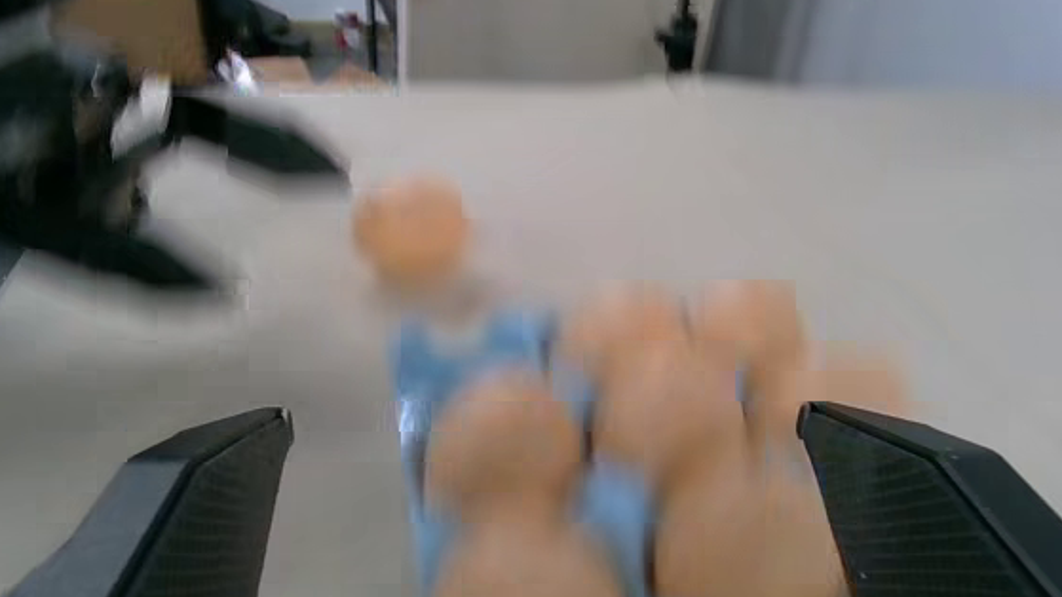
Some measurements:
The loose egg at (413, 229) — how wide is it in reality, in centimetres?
5.0 centimetres

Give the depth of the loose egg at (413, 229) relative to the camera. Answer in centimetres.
31.7 centimetres

